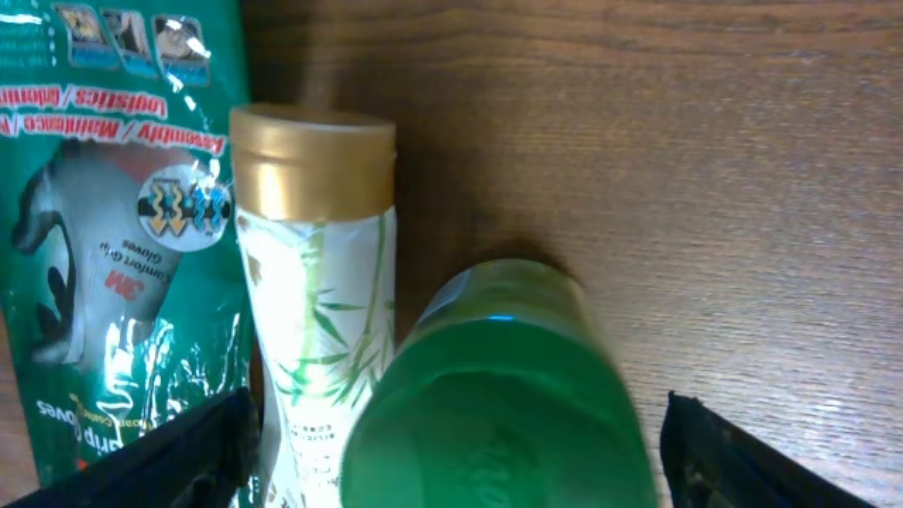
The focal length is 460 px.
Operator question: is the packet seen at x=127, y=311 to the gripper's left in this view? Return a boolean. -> True
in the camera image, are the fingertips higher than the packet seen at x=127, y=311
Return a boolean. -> False
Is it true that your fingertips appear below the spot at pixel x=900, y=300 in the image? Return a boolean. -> True
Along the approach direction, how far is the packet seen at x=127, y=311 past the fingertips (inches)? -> 2.8 inches
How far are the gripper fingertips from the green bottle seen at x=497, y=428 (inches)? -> 0.5 inches
